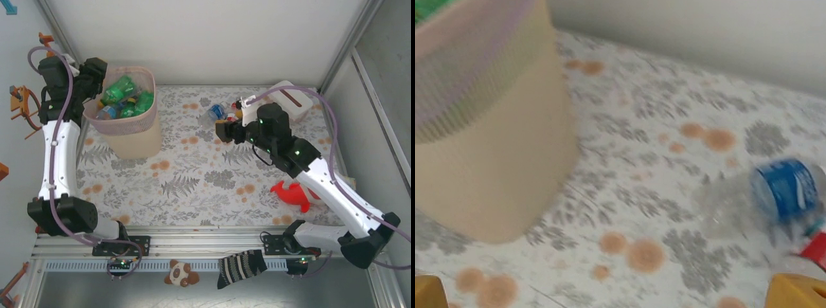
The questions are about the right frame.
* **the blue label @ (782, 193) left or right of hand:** right
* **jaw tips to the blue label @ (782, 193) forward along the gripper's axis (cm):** 29.2
